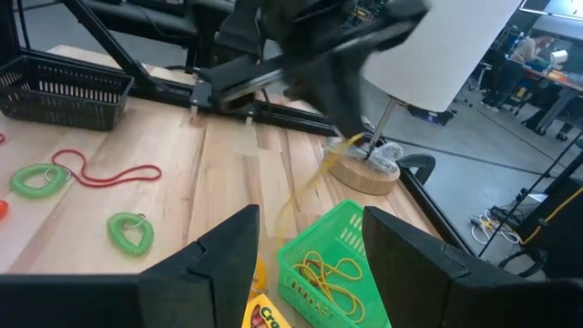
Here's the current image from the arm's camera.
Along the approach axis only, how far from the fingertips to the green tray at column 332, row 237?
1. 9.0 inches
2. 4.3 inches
1
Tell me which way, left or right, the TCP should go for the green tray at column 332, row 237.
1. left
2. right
2
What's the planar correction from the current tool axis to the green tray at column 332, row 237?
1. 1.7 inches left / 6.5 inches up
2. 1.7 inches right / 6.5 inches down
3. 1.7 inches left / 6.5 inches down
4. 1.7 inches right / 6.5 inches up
2
